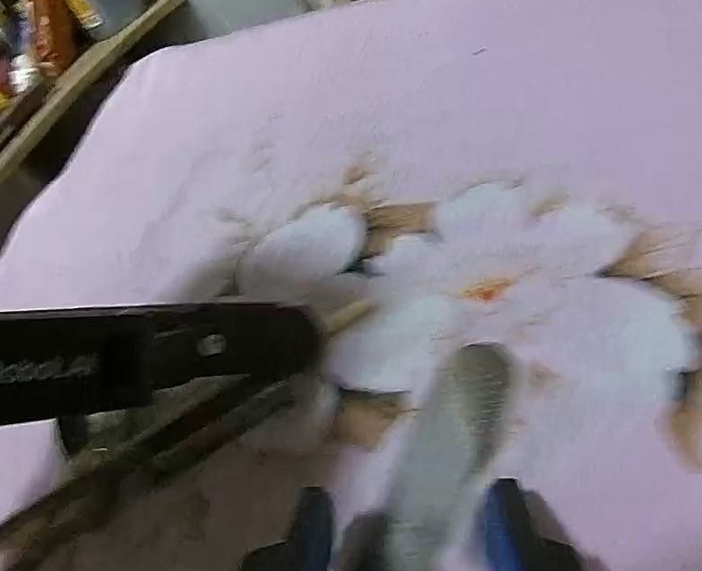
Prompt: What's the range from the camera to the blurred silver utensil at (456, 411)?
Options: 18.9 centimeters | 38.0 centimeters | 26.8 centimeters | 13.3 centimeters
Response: 13.3 centimeters

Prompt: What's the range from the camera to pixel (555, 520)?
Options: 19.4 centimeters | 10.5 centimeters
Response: 10.5 centimeters

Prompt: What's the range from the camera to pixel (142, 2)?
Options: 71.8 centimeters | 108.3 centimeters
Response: 71.8 centimeters

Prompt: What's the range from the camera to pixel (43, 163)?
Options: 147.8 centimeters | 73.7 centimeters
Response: 73.7 centimeters

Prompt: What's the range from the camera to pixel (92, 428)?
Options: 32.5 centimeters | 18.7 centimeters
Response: 18.7 centimeters

